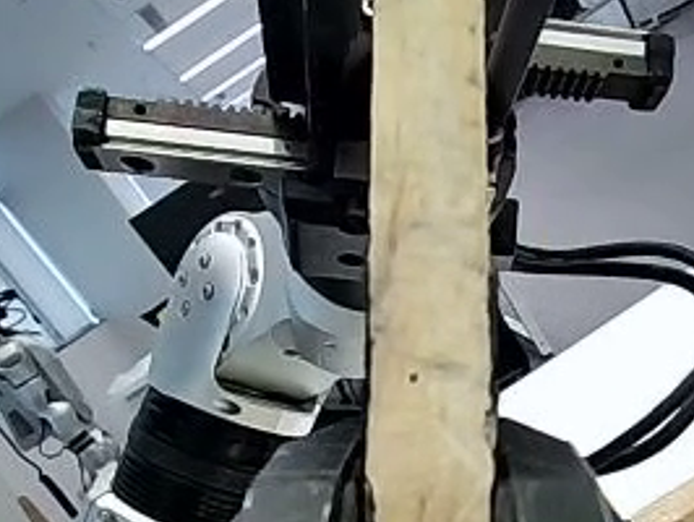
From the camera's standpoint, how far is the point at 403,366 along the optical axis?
0.077m

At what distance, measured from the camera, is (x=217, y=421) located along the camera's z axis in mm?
269

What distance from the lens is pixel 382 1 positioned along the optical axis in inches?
3.65

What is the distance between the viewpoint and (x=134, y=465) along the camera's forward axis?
281mm

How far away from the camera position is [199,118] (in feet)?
0.513

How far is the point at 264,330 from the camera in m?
0.254

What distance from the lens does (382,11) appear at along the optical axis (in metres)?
0.092

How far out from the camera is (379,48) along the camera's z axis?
9.1cm

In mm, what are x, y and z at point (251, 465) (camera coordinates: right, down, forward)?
(-33, 71, 270)

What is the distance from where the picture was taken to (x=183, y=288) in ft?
0.942
